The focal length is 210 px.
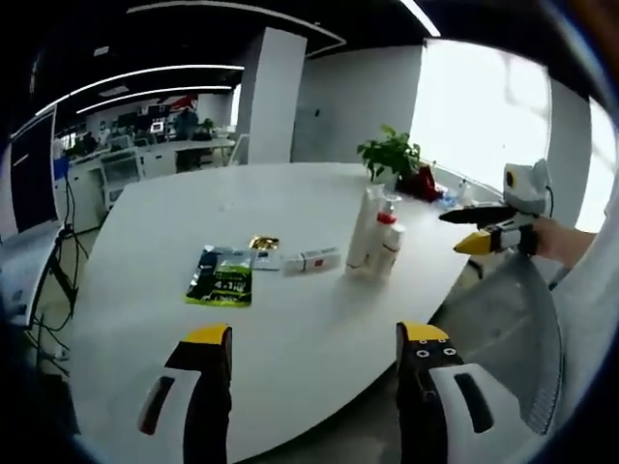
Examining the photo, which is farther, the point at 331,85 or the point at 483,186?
the point at 331,85

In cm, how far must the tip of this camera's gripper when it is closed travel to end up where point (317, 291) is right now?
23.9

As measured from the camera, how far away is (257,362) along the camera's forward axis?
22.1 cm

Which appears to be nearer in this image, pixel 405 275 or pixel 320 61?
pixel 405 275

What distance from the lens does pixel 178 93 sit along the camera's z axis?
354.4cm

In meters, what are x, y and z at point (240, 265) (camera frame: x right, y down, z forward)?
(-0.144, 0.066, 0.383)

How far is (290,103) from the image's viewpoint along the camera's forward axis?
2660 millimetres

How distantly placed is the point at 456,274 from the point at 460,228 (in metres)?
0.42

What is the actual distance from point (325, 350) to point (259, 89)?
119.29 inches

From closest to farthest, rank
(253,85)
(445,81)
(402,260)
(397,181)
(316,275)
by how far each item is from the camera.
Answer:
1. (316,275)
2. (402,260)
3. (397,181)
4. (445,81)
5. (253,85)

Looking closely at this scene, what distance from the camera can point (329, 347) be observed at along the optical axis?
25.9 centimetres

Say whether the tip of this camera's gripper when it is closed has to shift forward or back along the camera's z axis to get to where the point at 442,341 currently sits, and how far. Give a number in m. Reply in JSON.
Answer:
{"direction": "back", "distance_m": 0.046}

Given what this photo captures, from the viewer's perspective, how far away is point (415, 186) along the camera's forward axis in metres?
1.05

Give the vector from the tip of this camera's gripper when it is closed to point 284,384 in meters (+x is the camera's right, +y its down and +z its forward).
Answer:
(-0.033, 0.138, 0.076)

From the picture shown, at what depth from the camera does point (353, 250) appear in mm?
369

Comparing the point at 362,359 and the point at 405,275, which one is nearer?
the point at 362,359

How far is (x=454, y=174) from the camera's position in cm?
191.0

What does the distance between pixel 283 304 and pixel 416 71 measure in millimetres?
2979

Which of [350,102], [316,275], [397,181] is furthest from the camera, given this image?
[350,102]

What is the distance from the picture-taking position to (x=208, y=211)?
0.57 m

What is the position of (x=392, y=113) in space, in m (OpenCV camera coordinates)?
(1.059, -1.590, 2.271)

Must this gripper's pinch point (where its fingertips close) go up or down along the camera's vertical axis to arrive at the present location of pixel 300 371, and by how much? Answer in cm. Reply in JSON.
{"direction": "down", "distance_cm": 13.0}

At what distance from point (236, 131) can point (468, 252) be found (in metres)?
3.38

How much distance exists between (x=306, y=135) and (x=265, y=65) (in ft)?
5.35

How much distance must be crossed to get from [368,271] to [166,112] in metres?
5.21

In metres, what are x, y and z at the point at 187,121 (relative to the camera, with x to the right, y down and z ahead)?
(-2.491, -2.184, 3.038)

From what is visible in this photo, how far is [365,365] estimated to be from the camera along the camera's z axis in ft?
0.77
